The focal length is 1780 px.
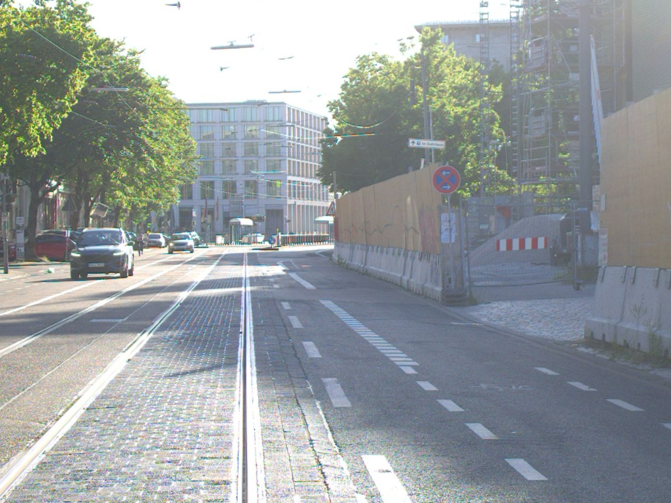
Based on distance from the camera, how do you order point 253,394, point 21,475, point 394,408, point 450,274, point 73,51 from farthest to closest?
point 73,51 > point 450,274 > point 253,394 > point 394,408 > point 21,475

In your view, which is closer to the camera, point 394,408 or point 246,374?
point 394,408

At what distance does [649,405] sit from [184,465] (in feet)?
16.6

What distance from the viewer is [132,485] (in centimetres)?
1028

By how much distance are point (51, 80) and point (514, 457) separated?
1541 inches

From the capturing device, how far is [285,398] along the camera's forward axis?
1535 centimetres

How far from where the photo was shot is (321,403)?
14798 millimetres

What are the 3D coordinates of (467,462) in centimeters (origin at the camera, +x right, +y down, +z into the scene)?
(82, 131, 1110)

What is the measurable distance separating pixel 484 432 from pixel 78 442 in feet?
9.45

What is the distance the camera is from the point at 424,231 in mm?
47881

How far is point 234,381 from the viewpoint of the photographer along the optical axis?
17084 mm

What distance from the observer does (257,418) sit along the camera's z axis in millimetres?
13961

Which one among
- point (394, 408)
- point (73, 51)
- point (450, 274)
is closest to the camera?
point (394, 408)

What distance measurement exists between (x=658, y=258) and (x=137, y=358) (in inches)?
254

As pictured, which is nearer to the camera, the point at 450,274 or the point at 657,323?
the point at 657,323

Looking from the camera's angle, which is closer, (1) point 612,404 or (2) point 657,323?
(1) point 612,404

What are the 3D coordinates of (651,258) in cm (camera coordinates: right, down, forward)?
(393, 9, 2216)

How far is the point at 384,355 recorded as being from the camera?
66.4ft

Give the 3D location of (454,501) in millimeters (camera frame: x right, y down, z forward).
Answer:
(650, 1353, 9689)

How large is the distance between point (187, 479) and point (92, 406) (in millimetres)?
4661

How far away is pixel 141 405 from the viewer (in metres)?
14.8

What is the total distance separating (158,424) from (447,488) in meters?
3.89

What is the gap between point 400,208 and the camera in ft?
181
